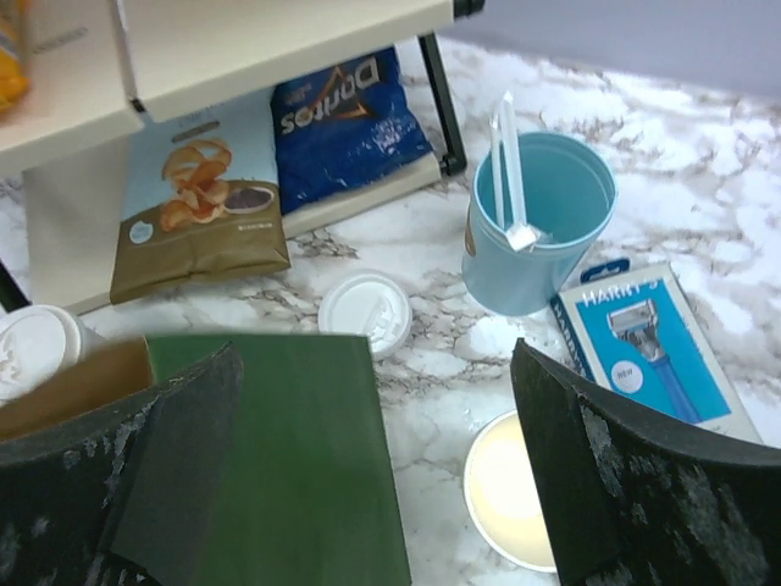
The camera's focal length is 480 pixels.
How far is the light blue cup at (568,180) laterally from where the fingertips are in cm? Just the number. Use signs: + is right.
=> 15.7
how much distance between gripper fingers and the round white lid at (33,336)
[cm] Just the number.
=> 38.2
Advance the TCP 11 centimetres along its approach direction: would it remain short of the light blue cup? Return a boolean.
=> true
